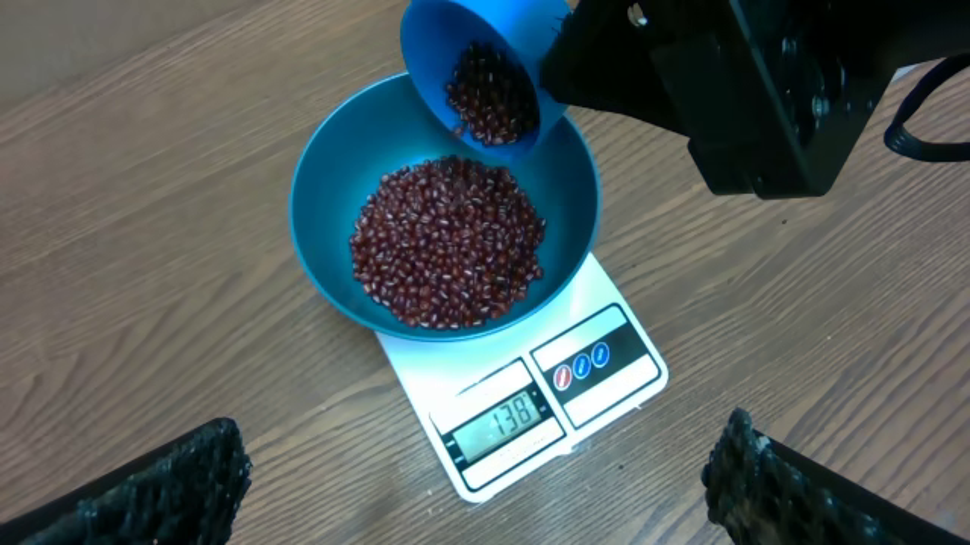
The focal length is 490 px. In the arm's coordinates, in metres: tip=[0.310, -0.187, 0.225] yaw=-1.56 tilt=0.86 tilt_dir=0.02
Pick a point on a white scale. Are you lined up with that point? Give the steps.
White scale: pixel (517, 391)
Going straight down, the gripper lands at: (487, 469)
Error right in the picture ≈ 0.018 m
Error up in the picture ≈ 0.046 m
Picture right, in the arm's axes = (cos(yaw), sin(yaw)) = (cos(-1.56), sin(-1.56)) = (0.011, -1.000)
Picture up, in the arm's axes = (-sin(yaw), cos(yaw)) = (1.000, 0.011)
Move = error right × picture right + error up × picture up = 0.018 × (0.011, -1.000) + 0.046 × (1.000, 0.011) = (0.046, -0.017) m
Target = tip + move = (0.310, -0.187) + (0.046, -0.017) = (0.356, -0.204) m
Length of the move = √(0.046² + (-0.017)²) = 0.049 m
Lined up (within 0.02 m)? 0.049 ≥ 0.02, so no
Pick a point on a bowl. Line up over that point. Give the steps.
Bowl: pixel (382, 133)
Going straight down, the gripper lands at: (487, 469)
Error right in the picture ≈ -0.068 m
Error up in the picture ≈ 0.198 m
Picture right, in the arm's axes = (cos(yaw), sin(yaw)) = (cos(-1.56), sin(-1.56)) = (0.011, -1.000)
Picture up, in the arm's axes = (-sin(yaw), cos(yaw)) = (1.000, 0.011)
Move = error right × picture right + error up × picture up = -0.068 × (0.011, -1.000) + 0.198 × (1.000, 0.011) = (0.197, 0.070) m
Target = tip + move = (0.310, -0.187) + (0.197, 0.070) = (0.507, -0.117) m
Length of the move = √(0.197² + 0.070²) = 0.209 m
Lined up to begin with (within 0.02 m)? 0.209 ≥ 0.02, so no
